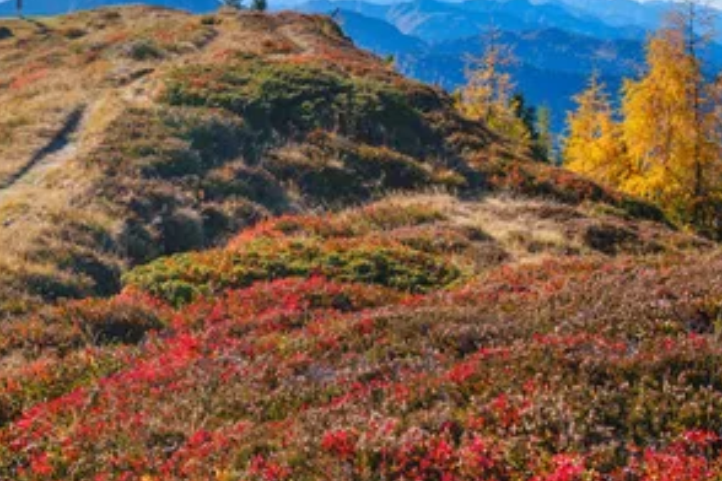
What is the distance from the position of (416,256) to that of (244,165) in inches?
442

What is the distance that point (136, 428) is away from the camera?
9.78 m

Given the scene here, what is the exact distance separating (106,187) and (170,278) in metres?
7.54

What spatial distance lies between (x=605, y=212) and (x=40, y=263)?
21903 millimetres

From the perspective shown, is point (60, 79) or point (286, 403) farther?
point (60, 79)

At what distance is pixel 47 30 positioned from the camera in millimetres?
74870

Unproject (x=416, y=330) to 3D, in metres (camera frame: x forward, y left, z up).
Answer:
(12.50, -0.81, -1.36)

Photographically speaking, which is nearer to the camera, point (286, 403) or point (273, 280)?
point (286, 403)

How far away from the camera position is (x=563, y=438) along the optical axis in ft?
26.7

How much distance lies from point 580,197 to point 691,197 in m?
15.1

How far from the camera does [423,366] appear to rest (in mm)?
10750

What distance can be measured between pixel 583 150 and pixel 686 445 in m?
50.1

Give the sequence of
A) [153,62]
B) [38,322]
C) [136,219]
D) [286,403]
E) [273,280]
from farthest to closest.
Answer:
[153,62]
[136,219]
[273,280]
[38,322]
[286,403]

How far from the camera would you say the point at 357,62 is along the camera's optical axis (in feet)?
154

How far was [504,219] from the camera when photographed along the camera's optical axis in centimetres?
2887

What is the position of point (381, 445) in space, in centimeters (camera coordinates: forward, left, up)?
(818, -20, -206)

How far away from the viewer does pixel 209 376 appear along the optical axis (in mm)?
11421

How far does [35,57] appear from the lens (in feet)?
188

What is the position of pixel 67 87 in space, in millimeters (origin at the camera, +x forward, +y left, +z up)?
(41926, 15525, 8127)

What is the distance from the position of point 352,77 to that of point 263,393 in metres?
33.4

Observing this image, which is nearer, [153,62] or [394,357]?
[394,357]

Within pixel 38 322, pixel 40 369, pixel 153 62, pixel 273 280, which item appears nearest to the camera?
pixel 40 369

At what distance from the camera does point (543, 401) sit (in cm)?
883
